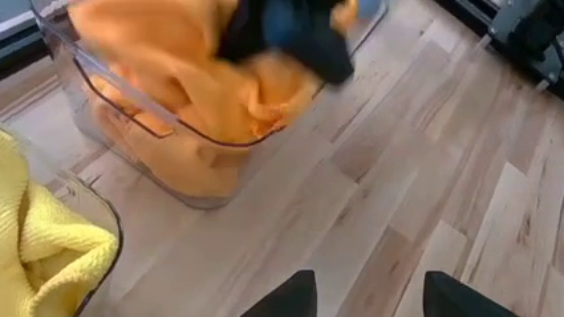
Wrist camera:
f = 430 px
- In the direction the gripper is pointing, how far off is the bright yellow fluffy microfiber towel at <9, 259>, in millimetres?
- 96 millimetres.
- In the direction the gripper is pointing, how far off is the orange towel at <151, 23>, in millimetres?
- 208 millimetres.
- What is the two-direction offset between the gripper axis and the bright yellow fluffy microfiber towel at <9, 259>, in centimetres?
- Left: 17.4 centimetres, down: 3.6 centimetres.
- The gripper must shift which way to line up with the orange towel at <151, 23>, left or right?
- Left.
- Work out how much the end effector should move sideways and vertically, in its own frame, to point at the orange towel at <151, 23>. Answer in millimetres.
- Left: 131 millimetres, up: 81 millimetres.
